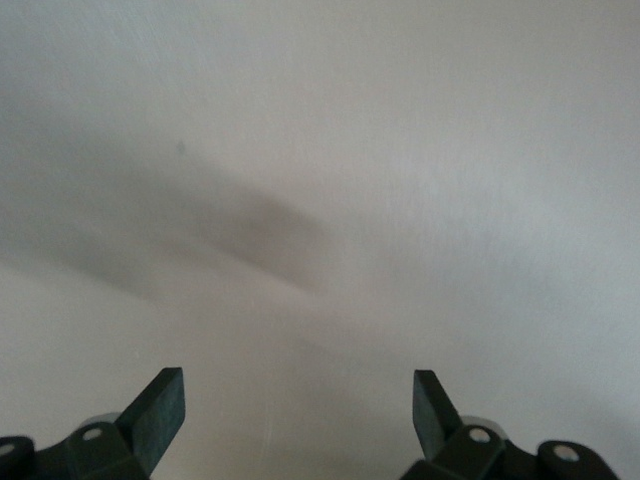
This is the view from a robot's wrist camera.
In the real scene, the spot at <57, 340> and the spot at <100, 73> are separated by 14.7 centimeters, point to point.
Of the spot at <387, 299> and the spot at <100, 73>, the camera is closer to the spot at <100, 73>.
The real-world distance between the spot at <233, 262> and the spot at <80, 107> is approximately 10.3 centimeters.
